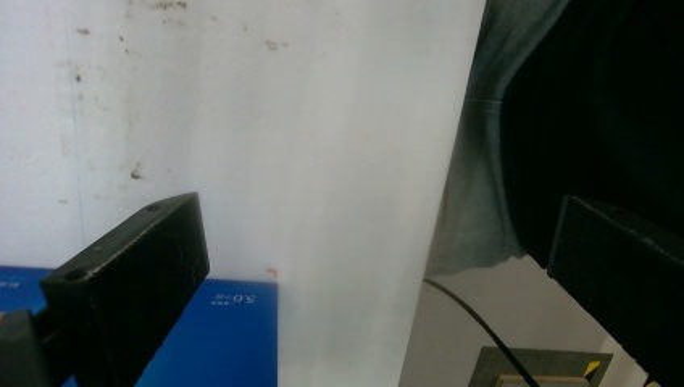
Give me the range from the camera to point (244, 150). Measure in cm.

28.1

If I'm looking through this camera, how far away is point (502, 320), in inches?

46.8

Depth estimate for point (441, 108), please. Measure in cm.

30.0

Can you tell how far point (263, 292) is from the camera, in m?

0.299

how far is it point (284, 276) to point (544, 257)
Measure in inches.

13.4

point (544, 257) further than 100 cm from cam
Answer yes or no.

no

